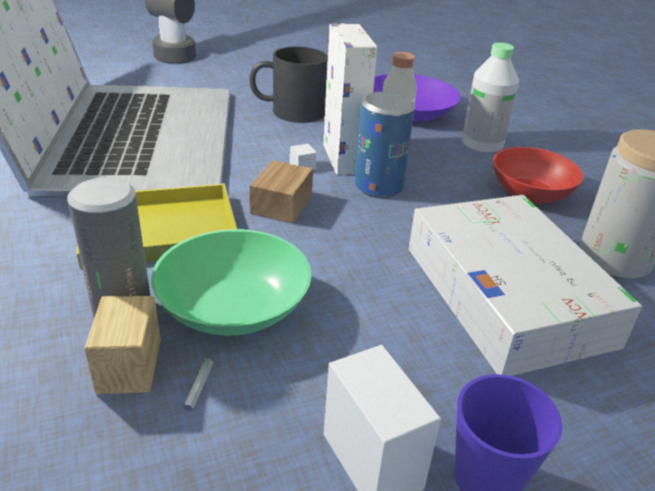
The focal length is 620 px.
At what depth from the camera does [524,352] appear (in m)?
0.549

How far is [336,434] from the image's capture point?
0.475m

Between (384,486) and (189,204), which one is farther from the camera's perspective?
(189,204)

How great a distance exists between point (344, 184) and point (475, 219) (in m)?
0.219

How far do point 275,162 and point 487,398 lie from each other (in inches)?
17.04

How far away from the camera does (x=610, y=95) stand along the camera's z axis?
117.9cm

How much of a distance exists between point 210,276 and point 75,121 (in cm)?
41.4

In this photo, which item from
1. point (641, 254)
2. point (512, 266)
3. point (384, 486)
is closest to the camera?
point (384, 486)

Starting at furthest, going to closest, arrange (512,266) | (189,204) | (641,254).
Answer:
(189,204) > (641,254) > (512,266)

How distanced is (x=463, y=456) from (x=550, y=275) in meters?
0.235

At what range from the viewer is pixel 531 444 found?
0.459 metres

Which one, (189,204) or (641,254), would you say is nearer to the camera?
(641,254)

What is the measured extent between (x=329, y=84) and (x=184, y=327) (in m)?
0.417

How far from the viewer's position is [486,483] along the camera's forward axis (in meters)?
0.433

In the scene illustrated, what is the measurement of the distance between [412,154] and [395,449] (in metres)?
0.584

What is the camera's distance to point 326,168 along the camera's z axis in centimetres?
87.1

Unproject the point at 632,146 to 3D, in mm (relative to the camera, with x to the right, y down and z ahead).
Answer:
(316, -103, 629)

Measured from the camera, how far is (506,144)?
3.180 ft

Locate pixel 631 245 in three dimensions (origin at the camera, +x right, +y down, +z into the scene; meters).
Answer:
(0.332, 0.001, 0.663)

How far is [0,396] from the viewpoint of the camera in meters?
0.524

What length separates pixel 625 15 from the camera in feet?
5.640

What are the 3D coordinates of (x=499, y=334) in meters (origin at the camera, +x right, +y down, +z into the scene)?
(0.154, 0.080, 0.551)
